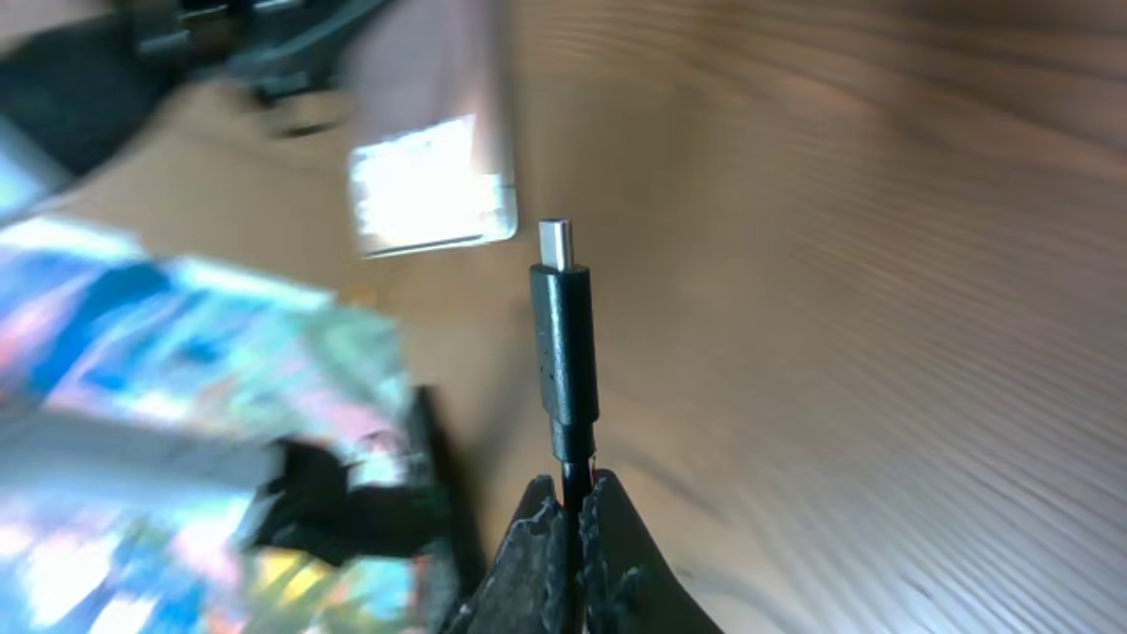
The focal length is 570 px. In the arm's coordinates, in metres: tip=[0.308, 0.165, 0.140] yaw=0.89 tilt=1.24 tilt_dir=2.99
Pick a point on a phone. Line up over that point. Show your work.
Phone: at (432, 178)
Going straight down, the gripper lands at: (994, 580)
Error right in the picture: about -0.047 m
Error up in the picture: about 0.105 m
Picture right, in the arm's axes = (cos(yaw), sin(yaw)) = (cos(0.89), sin(0.89)) = (0.629, 0.777)
Picture up, in the arm's axes = (-sin(yaw), cos(yaw)) = (-0.777, 0.629)
Move = error right * picture right + error up * picture up = -0.047 * (0.629, 0.777) + 0.105 * (-0.777, 0.629) = (-0.111, 0.030) m
Target = tip + move = (0.308, 0.165) + (-0.111, 0.030) = (0.197, 0.195) m
Distance to move = sqrt((-0.111)^2 + 0.030^2) = 0.115 m
Lined up to begin with (within 0.02 m)? 0.115 >= 0.02, so no
